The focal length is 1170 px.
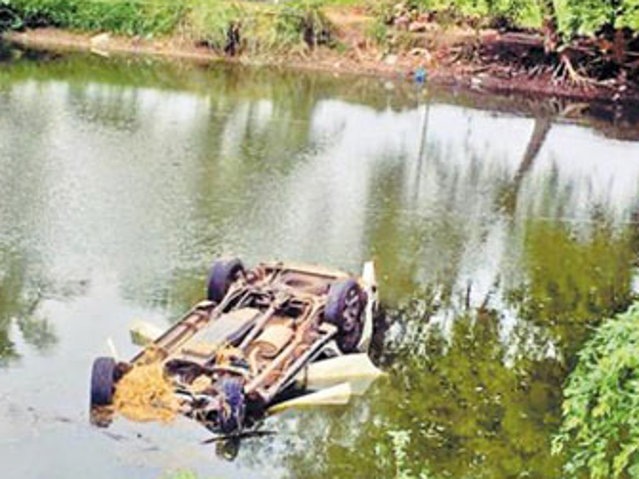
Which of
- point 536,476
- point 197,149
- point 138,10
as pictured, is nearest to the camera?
point 536,476

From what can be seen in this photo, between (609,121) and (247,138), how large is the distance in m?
5.61

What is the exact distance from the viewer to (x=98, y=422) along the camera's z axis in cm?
599

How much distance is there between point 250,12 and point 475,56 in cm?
386

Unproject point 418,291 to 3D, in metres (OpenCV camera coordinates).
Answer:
(0.72, 0.38, 8.56)

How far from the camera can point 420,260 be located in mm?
9269

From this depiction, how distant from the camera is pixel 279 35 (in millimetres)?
19698

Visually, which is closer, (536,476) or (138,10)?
(536,476)

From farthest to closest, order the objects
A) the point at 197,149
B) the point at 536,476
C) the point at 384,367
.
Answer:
the point at 197,149
the point at 384,367
the point at 536,476

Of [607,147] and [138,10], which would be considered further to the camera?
[138,10]

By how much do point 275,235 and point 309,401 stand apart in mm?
3148

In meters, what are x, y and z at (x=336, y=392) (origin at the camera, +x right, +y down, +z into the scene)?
(0.09, 0.85, 6.53)

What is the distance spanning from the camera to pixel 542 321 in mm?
8147

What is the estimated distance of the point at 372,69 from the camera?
1972 cm

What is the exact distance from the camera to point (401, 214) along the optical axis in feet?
34.8

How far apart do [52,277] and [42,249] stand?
67cm

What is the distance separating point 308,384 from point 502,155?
763 centimetres

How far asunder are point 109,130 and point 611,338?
29.1ft

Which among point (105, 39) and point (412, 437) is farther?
point (105, 39)

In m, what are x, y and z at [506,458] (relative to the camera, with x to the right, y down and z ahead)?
(0.97, 1.15, 6.15)

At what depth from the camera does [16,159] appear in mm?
11214

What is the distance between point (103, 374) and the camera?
610 cm

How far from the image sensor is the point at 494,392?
22.8 feet
